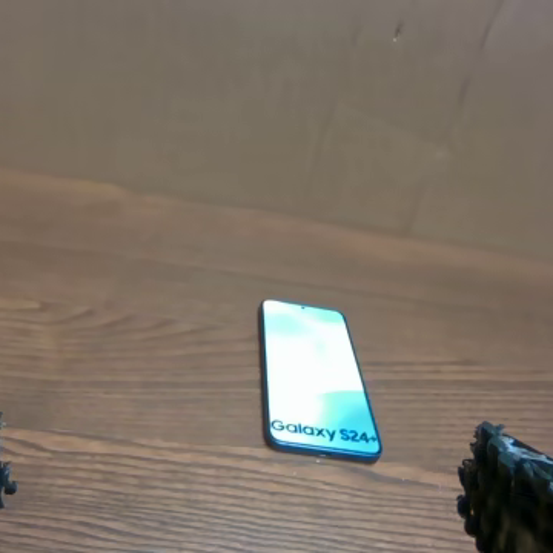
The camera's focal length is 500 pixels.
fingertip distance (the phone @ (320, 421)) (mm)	239
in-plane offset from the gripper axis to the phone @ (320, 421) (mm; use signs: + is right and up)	(51, -153)
